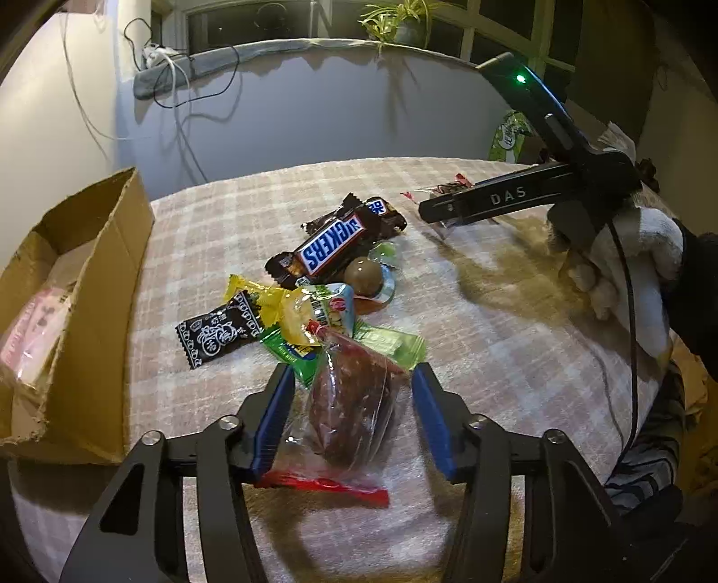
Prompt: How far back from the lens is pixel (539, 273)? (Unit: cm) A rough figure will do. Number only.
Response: 21

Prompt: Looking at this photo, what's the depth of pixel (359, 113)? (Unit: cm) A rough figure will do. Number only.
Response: 63

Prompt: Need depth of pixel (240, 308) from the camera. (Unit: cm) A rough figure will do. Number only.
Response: 15

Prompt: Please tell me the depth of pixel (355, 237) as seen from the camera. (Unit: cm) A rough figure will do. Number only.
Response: 18

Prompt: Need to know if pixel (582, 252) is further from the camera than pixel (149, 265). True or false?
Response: false

